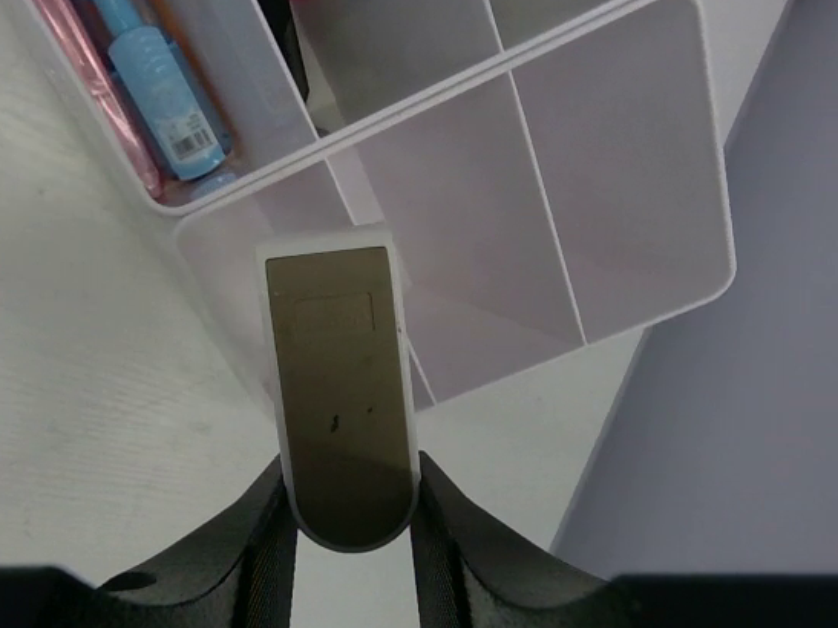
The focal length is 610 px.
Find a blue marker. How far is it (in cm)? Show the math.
Pixel: (157, 88)
Opposite edges: (129, 95), (180, 67)
Apparent size = √((180 − 129)² + (95 − 67)²) = 58 px
True size ≈ 2.0 cm
Depth = focal length × true size / apparent size = 610 × 2.0 / 58 = 21.0 cm
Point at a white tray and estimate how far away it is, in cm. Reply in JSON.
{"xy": [622, 195], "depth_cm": 20.9}
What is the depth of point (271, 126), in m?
0.181
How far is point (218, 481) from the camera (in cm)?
28.4
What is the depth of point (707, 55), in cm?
16.2
